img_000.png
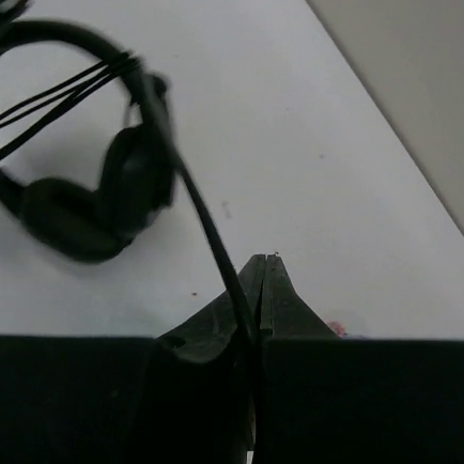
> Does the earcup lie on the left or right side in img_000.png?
Left
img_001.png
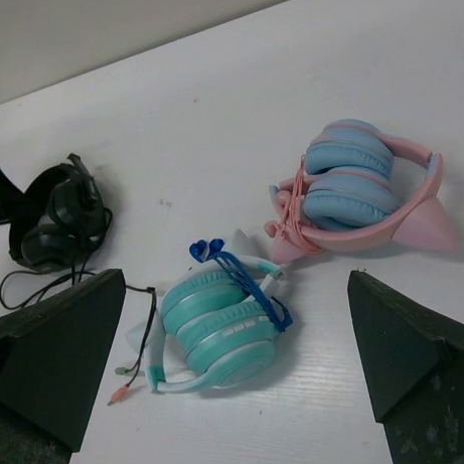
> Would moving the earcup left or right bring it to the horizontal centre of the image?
Right
